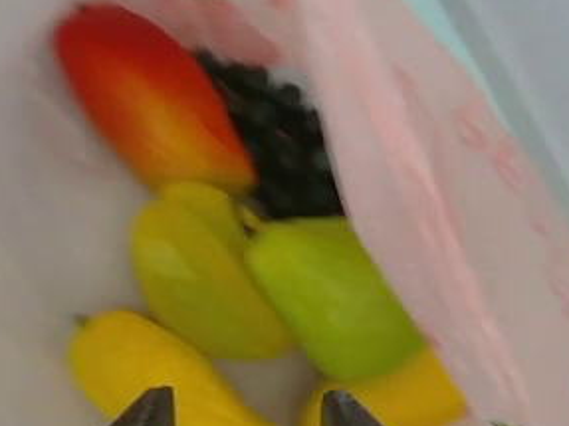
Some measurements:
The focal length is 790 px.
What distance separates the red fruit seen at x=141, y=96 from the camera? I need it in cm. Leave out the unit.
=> 36.5
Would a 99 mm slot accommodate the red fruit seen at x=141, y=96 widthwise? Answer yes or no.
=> Yes.
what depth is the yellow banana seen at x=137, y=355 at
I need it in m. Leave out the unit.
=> 0.342
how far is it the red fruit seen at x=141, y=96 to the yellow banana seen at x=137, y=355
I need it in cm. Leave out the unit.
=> 12.0
